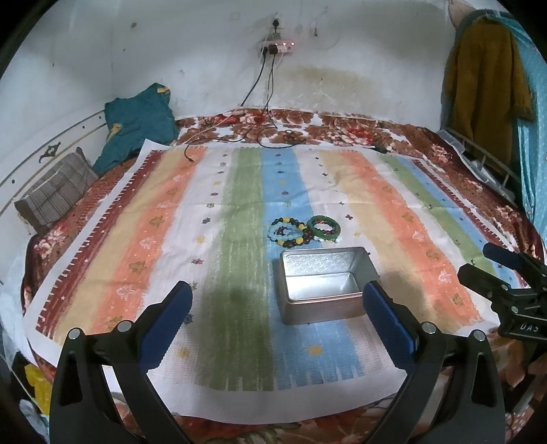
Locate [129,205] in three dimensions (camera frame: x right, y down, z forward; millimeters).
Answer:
(-425, -57, 496)

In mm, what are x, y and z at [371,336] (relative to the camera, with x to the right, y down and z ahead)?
(141, 166, 260)

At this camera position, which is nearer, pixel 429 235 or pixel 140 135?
pixel 429 235

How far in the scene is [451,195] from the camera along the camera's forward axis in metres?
0.638

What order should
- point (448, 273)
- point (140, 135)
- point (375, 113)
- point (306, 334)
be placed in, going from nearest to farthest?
point (306, 334) < point (448, 273) < point (140, 135) < point (375, 113)

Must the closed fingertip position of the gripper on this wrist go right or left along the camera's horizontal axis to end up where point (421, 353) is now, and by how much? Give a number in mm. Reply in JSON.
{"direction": "right", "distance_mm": 51}

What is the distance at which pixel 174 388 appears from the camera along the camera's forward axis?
186 millimetres

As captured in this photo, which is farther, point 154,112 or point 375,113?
point 375,113

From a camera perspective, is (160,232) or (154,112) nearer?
(160,232)

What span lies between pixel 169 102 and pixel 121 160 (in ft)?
1.656

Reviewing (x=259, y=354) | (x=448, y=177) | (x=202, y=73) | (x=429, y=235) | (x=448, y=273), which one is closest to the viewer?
(x=259, y=354)

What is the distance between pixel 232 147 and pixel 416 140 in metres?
1.026

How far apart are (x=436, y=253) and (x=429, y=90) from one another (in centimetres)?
122.3

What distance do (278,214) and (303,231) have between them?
0.078 m

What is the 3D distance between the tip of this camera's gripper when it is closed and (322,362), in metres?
0.188

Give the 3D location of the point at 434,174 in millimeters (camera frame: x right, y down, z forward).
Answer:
(744, -242, 774)

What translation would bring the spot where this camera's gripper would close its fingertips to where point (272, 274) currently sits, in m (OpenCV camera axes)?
(-0.009, 0.051, 0.230)

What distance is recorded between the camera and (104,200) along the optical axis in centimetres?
50.9

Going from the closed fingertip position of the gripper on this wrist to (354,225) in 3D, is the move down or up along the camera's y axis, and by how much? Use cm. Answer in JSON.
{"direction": "up", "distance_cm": 3.4}

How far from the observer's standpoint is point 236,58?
2.706 feet

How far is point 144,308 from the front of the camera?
0.277 m

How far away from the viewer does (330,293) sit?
1.088 feet

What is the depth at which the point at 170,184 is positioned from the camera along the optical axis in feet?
1.892

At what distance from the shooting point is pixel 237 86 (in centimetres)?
93.1

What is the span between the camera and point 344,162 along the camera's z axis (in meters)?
0.732

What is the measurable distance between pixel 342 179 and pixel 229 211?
1.201ft

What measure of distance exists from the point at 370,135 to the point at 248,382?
1118 mm
